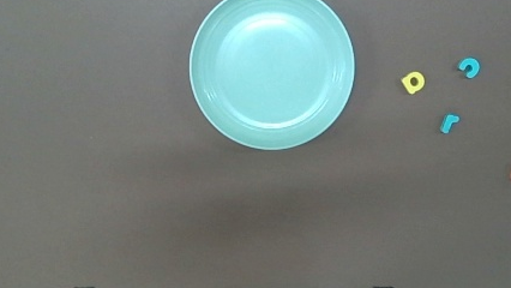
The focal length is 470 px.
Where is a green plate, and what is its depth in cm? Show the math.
Pixel: (270, 57)
Endpoints: (190, 67), (353, 67)
Size in the image = 353 − 190 = 163 px
Physical size ≈ 19.6 cm
Depth = focal length × physical size ÷ size in the image = 470 × 19.6 ÷ 163 = 56.5 cm
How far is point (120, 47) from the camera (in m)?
0.576
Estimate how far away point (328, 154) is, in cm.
60.3
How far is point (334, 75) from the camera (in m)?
0.571
